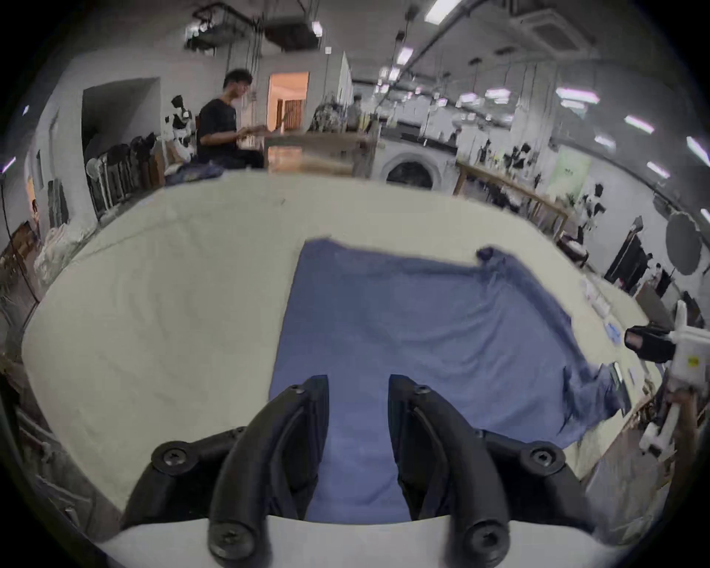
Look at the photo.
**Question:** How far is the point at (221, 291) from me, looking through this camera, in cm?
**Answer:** I'd estimate 29.5 cm.

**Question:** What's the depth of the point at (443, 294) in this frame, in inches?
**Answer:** Roughly 14.5 in from the viewpoint.

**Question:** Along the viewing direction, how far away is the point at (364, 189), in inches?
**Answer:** 30.8 in.

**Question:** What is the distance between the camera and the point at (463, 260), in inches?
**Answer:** About 18.7 in.

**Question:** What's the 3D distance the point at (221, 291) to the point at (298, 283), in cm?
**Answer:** Looks like 12.9 cm.

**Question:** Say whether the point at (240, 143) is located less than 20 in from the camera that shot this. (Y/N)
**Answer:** N

